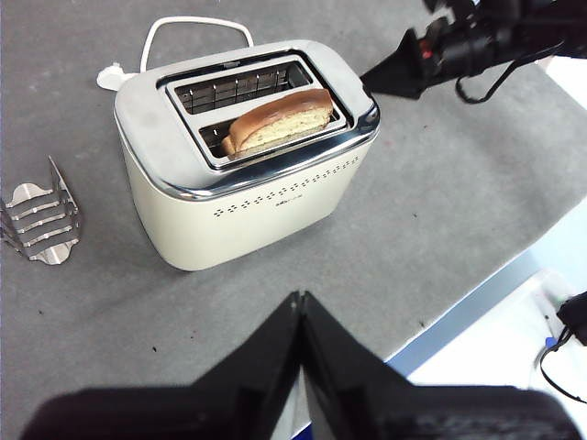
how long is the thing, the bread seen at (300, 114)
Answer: Taking its longest dimension, the bread seen at (300, 114) measures about 10.1 centimetres.
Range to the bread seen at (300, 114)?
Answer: The distance from the camera to the bread seen at (300, 114) is 36.0 centimetres.
